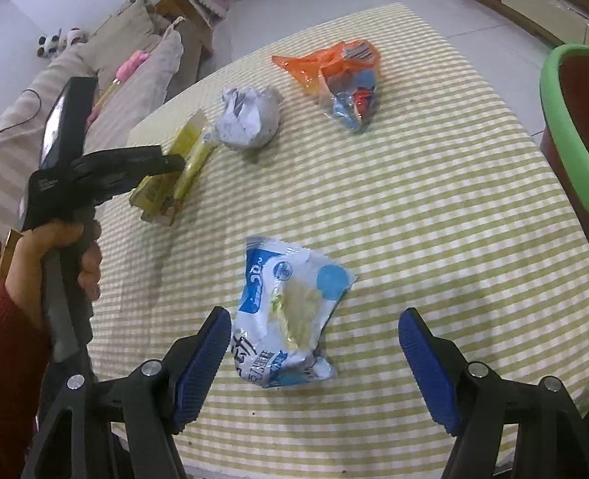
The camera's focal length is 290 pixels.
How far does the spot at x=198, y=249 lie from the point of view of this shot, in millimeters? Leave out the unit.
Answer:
258
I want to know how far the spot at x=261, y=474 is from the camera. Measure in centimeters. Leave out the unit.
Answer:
16
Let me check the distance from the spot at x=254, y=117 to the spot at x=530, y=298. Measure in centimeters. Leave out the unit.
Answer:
25
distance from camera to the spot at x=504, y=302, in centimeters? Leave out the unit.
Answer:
14
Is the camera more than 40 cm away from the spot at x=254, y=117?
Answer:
no
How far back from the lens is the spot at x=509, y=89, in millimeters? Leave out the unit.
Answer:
635
